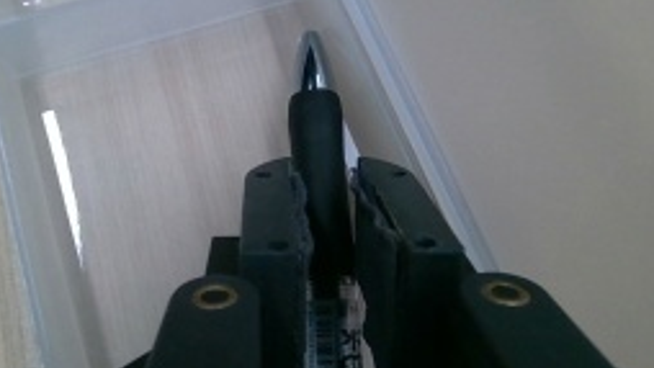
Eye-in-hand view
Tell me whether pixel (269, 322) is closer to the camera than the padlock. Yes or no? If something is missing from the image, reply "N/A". N/A
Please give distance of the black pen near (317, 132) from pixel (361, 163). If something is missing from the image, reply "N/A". 0.4in
